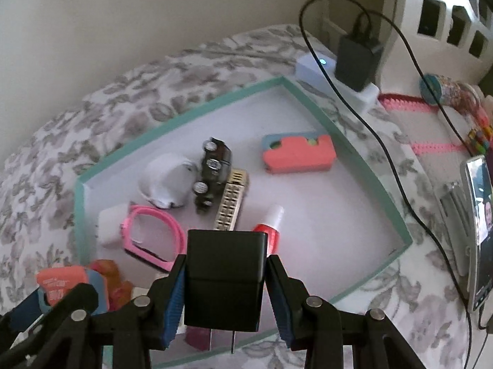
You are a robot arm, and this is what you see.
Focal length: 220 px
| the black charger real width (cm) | 4 |
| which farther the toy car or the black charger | toy car |
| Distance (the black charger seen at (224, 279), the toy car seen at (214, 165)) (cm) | 12 |
